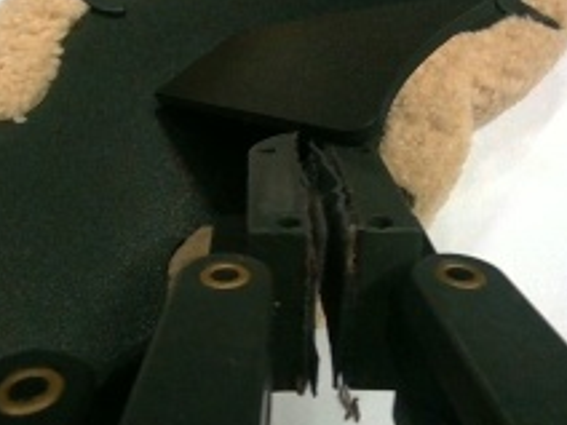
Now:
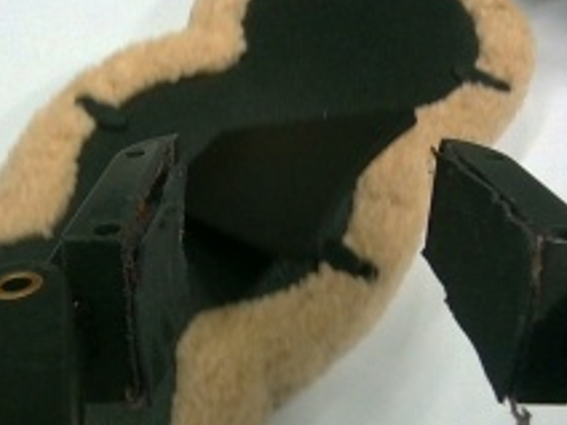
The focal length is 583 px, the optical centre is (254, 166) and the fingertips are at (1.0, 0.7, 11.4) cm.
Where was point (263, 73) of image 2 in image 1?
out of view
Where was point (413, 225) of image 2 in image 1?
[455, 154]
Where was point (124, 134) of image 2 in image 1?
[119, 21]
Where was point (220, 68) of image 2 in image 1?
out of view
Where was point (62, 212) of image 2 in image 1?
[40, 96]
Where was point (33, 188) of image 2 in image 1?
[6, 66]
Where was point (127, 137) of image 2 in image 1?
[121, 24]
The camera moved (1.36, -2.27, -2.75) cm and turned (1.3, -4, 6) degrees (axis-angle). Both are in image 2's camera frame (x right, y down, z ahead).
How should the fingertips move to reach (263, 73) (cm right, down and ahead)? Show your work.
Match in image 1: out of view, so can't triangulate
Depth ≈ 20.9 cm
Right of the camera = (x - centre x) × depth / focal length = (263 - 254) × 20.9 / 583 = 0.3 cm
Down from the camera = (y - centre y) × depth / focal length = (73 - 166) × 20.9 / 583 = -3.3 cm
From the fingertips = (right, down, depth) - fingertips = (0.3, -3.3, 20.9) - (1.0, 0.7, 11.4) = (-0.7, -4.0, 9.5) cm
Would closing now pinch that exact spot? no
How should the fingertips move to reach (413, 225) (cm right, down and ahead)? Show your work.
Match in image 1: (455, 154)
Lens distortion: small
Corrected for the turn = (455, 154) rotated by (-1.3, 4, -6) degrees = (500, 143)
Disparity in x = 500 - 413 = 87 px
Pixels from centre = 500 - 254 = 246 px
Depth = (focal length × move right - pixels from centre × move ahead) / disparity = (583 × 1.36 - 246 × (-2.75)) / 87 = (792.88 - (-676.5)) / 87 = 1469.38 / 87 = 16.9 cm
Right of the camera = (x - centre x) × depth / focal length = (413 - 254) × 16.9 / 583 = 4.6 cm
Down from the camera = (y - centre y) × depth / focal length = (225 - 166) × 16.9 / 583 = 1.7 cm
From the fingertips = (right, down, depth) - fingertips = (4.6, 1.7, 16.9) - (1.0, 0.7, 11.4) = (3.6, 1.0, 5.5) cm
Would closing now pinch that exact spot? no
